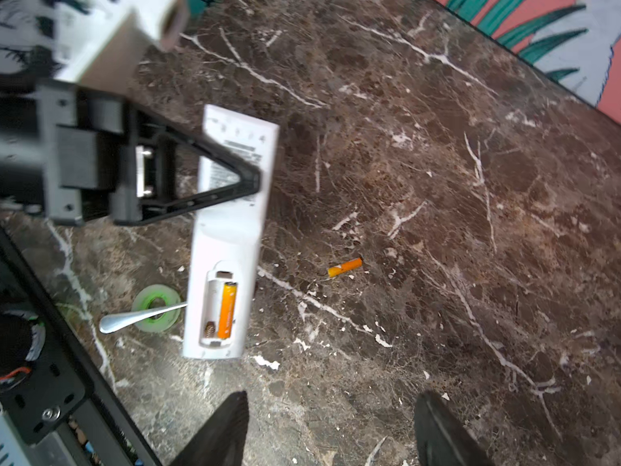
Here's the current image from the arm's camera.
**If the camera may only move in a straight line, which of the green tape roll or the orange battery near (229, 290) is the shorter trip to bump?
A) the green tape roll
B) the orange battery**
B

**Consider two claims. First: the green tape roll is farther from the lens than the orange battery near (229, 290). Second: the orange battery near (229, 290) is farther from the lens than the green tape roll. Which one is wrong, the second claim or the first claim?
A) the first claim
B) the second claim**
B

